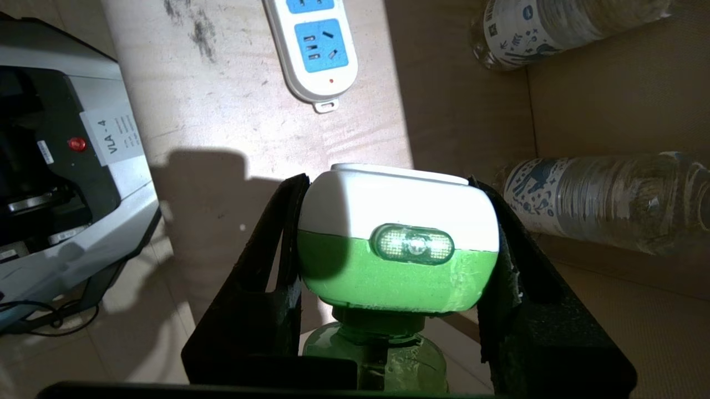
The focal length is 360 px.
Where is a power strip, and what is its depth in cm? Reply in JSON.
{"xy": [309, 21], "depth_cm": 25.2}
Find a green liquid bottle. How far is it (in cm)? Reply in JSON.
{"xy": [373, 337], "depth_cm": 8.2}
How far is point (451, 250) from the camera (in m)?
0.076
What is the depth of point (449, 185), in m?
0.083
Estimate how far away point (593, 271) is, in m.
0.312
